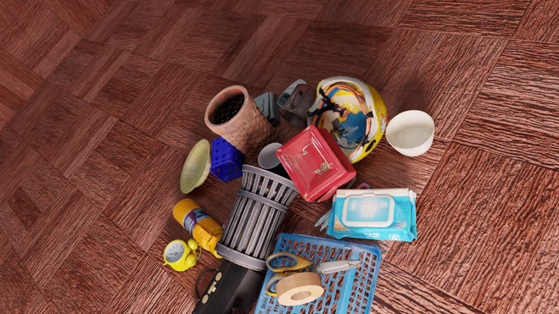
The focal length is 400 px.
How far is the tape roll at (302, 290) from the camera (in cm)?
80.5
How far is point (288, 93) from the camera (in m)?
1.284
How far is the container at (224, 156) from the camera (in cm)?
124.7
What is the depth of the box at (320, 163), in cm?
99.2
